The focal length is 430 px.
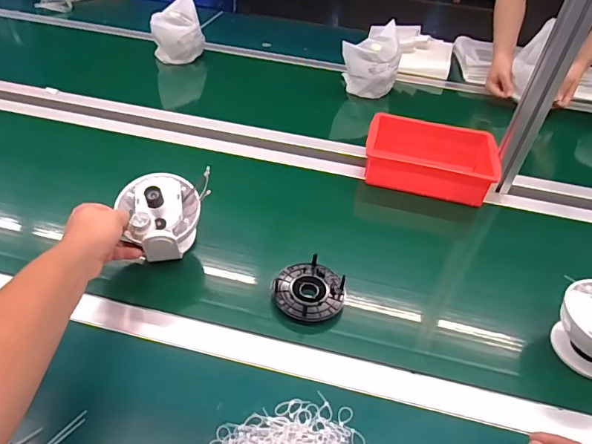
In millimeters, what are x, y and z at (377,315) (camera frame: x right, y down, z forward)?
(115, 131, 609)

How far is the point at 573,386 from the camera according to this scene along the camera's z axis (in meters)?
0.586

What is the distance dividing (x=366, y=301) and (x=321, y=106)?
751 millimetres

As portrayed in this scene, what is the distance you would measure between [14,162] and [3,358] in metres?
0.660

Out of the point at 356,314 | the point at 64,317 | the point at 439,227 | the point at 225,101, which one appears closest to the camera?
the point at 64,317

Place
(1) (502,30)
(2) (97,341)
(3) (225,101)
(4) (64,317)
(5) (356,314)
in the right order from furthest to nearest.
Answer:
(3) (225,101) → (1) (502,30) → (5) (356,314) → (2) (97,341) → (4) (64,317)

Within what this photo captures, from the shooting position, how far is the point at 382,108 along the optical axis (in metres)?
1.122

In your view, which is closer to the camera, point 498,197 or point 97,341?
point 97,341

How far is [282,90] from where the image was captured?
123.9 centimetres

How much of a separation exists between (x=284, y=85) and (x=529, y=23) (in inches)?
25.24

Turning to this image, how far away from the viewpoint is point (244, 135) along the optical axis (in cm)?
107.1

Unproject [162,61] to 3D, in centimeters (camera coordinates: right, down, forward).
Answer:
(-36.3, -43.7, 117.3)

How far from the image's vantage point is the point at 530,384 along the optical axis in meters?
0.632

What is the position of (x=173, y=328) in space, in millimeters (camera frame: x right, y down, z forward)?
(-200, 174, 704)

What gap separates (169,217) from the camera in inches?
24.53

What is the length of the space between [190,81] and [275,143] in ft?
1.230

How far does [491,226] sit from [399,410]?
505 mm

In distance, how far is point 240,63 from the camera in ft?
4.012

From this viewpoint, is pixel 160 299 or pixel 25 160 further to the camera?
pixel 25 160

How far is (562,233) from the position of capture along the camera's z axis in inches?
28.99

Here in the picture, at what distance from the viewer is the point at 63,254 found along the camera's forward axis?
1.515 feet

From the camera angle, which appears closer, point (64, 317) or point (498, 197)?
point (64, 317)
